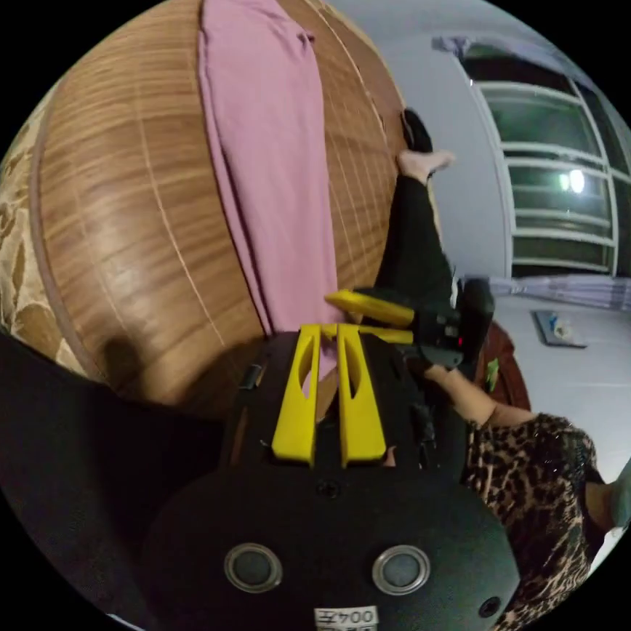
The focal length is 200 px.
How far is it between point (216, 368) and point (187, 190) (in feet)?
0.740

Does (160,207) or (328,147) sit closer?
(160,207)

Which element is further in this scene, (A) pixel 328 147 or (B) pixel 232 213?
(A) pixel 328 147

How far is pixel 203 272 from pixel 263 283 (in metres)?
0.084

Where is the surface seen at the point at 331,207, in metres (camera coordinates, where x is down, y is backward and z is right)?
(-0.236, -0.417, 0.033)

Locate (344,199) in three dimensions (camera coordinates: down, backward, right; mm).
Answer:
(-281, -454, 68)

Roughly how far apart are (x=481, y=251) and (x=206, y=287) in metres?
2.981

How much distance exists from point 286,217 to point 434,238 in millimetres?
555

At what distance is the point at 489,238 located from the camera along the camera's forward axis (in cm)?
190.9

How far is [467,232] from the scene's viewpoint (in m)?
2.024

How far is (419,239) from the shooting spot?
58.9 cm

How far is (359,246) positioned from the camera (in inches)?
20.18

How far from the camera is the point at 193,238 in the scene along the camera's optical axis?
0.703 ft

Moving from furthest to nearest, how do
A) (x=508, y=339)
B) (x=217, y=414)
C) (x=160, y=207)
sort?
1. (x=508, y=339)
2. (x=217, y=414)
3. (x=160, y=207)

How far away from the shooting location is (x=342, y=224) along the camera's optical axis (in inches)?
17.71

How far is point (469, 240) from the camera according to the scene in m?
2.052

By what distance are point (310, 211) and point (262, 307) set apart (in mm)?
199

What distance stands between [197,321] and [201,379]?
71 millimetres

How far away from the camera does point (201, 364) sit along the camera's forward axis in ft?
0.749

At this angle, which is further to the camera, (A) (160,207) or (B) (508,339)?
(B) (508,339)

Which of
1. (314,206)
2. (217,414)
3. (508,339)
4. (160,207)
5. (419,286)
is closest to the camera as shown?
(160,207)

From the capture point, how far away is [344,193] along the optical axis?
0.455m

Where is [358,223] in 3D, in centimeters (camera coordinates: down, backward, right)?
(-24.4, -50.8, 11.1)
